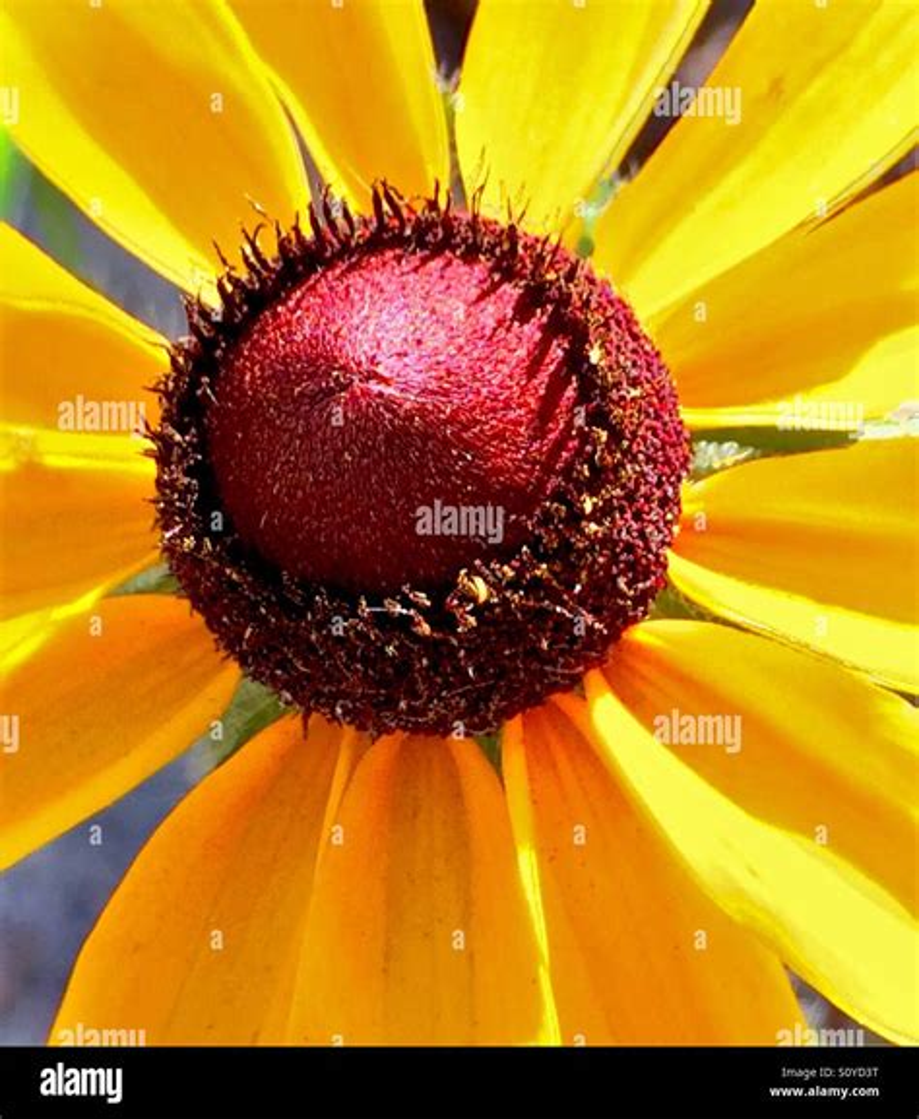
Estimate depth: the orange-tinged petal at <631, 910>. 99 millimetres
Could you tell me how far apart the spiky floret ring at <417, 468> and the orange-tinged petal at <631, 910> really are? 19 millimetres
Checking: how far is the spiky floret ring from my camera right now? 92 millimetres
Can you tell me which is farther away, the spot at pixel <293, 848> or the spot at pixel <113, 272>? the spot at pixel <113, 272>
I'd like the distance from the camera to the spot at pixel <377, 786>. 101 millimetres
Tell me how far into the scene the spot at pixel <768, 200> sits, measured from the camera. 103 millimetres
